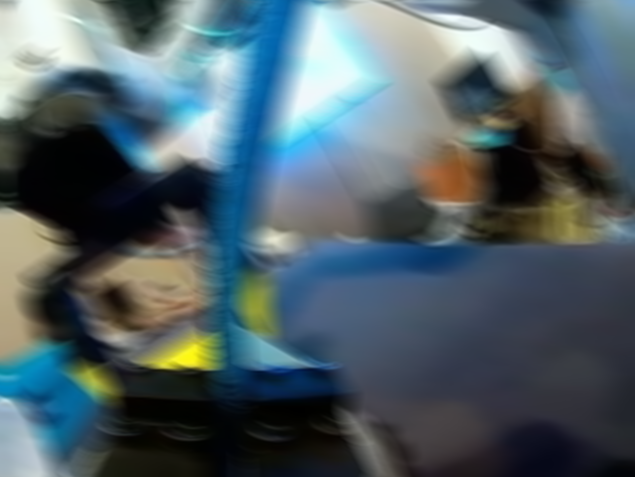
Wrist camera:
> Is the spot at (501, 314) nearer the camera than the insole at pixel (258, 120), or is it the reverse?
insole at pixel (258, 120)
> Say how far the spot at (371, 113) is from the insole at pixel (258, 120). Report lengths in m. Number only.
2.20
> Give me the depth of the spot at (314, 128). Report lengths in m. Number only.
2.11
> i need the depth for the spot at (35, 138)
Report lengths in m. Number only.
0.11
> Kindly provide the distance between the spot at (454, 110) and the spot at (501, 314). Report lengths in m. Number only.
2.58
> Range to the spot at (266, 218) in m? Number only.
2.14
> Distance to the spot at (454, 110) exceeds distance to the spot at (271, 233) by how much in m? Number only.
0.40
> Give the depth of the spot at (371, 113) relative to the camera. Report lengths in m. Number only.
2.10
